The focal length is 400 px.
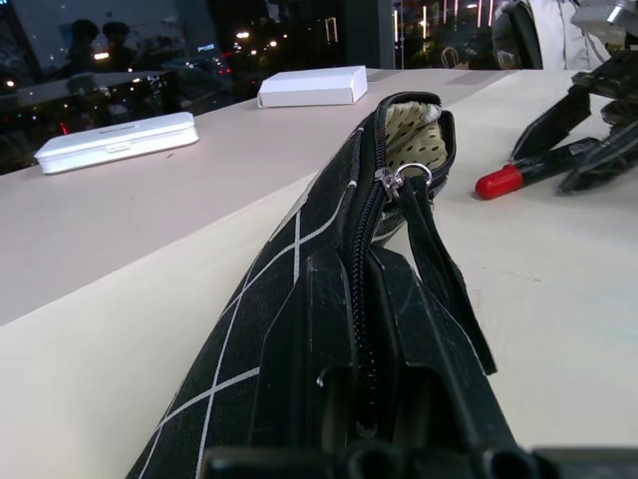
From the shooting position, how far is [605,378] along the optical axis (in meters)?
0.148

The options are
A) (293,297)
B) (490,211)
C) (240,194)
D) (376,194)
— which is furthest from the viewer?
(240,194)

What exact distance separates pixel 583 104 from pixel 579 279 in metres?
0.159

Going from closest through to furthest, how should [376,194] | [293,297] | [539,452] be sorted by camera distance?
[539,452] → [293,297] → [376,194]

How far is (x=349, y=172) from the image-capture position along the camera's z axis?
123mm

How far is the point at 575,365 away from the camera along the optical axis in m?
0.155

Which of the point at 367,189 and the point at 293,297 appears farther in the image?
the point at 367,189

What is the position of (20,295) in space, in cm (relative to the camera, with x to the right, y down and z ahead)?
(-19.7, 3.6, 25.5)

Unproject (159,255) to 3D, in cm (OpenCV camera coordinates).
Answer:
(-11.2, 1.0, 27.6)

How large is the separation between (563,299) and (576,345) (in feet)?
0.098

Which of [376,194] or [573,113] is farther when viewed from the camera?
[573,113]

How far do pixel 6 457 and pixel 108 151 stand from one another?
438 mm

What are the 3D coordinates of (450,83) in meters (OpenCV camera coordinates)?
(0.223, -0.267, 0.650)

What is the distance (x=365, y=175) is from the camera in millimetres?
113

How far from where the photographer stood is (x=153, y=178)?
433mm

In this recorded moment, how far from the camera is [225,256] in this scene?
263mm

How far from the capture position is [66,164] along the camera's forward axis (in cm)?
50.0

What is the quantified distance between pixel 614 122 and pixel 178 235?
1.066 ft

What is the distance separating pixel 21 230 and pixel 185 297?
0.772ft

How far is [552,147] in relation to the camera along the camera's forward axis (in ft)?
0.979

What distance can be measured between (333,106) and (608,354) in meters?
0.536

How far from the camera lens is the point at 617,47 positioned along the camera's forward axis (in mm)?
263

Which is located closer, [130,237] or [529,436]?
[529,436]
